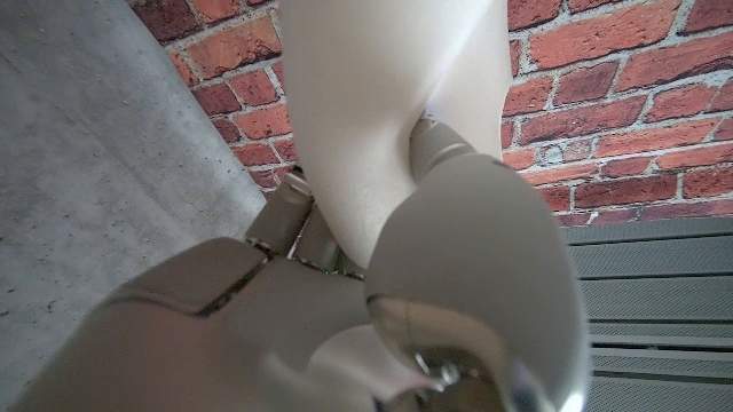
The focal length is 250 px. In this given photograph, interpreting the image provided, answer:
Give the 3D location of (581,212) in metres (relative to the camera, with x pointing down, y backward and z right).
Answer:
(-0.006, -0.612, 0.503)

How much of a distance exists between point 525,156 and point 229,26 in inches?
24.22

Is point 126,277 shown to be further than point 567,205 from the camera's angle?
No

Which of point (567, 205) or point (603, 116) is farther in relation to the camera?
point (567, 205)

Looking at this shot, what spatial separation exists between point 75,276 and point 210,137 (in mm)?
389

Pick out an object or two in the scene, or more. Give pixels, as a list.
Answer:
- sheet (367,103)

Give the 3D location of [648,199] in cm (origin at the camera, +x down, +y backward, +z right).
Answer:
(-3.1, -56.8, 61.8)

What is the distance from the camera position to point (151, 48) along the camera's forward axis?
0.560 metres

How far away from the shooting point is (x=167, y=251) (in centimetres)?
55.3

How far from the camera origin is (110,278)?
45.7cm

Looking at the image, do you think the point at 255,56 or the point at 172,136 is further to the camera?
the point at 172,136

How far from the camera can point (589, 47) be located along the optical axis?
1.307 ft

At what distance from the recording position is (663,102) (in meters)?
0.440

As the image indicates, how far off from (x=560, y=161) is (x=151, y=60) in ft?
2.987

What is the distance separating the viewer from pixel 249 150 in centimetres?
63.3

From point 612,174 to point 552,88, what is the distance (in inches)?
10.48

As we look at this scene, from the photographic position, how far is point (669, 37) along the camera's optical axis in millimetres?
378

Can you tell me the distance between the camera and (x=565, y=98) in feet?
1.492
